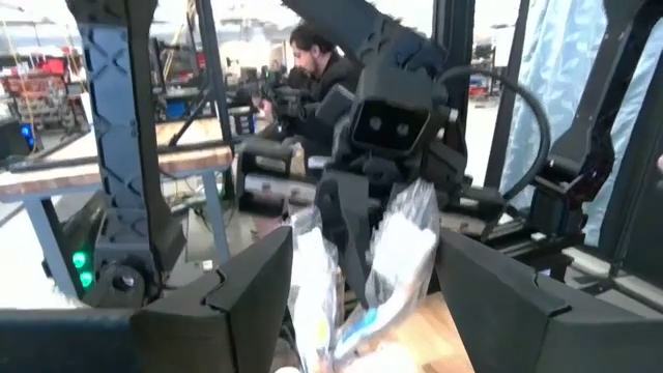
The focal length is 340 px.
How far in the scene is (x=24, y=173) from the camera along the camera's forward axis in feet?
3.649

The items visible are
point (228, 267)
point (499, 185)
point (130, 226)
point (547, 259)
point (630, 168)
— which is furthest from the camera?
point (499, 185)

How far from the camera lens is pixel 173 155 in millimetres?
1206

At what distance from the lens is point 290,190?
23.0 centimetres

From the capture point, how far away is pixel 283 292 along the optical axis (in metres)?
0.096

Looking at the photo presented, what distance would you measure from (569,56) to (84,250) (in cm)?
261.4

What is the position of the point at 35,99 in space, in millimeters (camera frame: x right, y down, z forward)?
(-3885, -1173, 4333)

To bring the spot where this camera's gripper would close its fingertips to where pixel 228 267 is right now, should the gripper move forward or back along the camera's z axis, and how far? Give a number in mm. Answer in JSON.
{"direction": "back", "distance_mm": 33}

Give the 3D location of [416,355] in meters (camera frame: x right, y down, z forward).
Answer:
(0.088, 0.174, 0.351)

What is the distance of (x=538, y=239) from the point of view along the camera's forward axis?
1.724ft

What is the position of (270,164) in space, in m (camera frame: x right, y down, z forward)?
(-0.042, -0.017, 0.227)

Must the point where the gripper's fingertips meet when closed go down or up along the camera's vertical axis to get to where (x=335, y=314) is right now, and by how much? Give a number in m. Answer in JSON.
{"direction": "down", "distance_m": 0.047}

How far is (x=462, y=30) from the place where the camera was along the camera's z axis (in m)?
0.338

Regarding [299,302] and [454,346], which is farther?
[454,346]

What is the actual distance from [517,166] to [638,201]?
28.65 inches

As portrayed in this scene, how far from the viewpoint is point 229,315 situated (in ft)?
0.197

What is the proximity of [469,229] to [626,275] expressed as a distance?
86.06 inches

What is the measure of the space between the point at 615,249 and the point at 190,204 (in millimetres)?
2514

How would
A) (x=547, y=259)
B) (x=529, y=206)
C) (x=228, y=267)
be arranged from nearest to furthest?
(x=228, y=267), (x=547, y=259), (x=529, y=206)

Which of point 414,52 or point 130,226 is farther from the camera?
point 130,226

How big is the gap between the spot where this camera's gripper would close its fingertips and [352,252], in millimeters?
82

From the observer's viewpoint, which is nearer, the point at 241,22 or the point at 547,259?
the point at 547,259

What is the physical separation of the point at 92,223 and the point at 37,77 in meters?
4.213

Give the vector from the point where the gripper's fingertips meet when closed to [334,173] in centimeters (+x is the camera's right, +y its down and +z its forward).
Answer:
(-1.0, -2.9, 10.0)

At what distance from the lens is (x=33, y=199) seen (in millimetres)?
1095

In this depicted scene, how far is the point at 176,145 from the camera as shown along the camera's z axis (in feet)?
4.188

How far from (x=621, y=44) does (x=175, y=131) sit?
1.508 m
